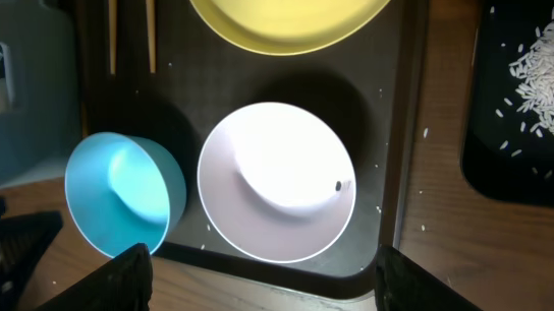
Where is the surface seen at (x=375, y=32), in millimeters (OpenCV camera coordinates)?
(72, -91, 246)

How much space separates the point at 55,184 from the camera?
0.37 m

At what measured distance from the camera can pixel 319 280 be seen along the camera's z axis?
0.29 m

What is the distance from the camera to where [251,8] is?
0.27m

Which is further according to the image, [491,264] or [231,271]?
[231,271]

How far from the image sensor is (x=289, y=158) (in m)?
0.28

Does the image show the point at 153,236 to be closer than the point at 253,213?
No

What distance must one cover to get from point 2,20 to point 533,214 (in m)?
0.44

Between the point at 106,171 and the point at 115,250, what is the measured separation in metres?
0.08

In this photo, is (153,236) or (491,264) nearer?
(491,264)

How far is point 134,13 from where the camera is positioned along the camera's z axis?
0.30 metres

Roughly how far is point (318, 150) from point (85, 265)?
12.51 inches

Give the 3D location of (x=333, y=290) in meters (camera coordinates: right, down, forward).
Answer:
(0.048, 0.116, 0.288)

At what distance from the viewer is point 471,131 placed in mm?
241

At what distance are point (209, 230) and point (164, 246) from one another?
59 millimetres

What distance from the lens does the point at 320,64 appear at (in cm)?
26.1

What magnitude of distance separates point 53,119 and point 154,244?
0.536ft

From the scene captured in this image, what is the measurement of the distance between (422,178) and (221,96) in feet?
0.58

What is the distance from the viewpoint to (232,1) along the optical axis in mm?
268

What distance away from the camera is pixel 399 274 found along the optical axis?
0.284 ft

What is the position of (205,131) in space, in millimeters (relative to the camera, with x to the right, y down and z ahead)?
(-66, -22, 301)
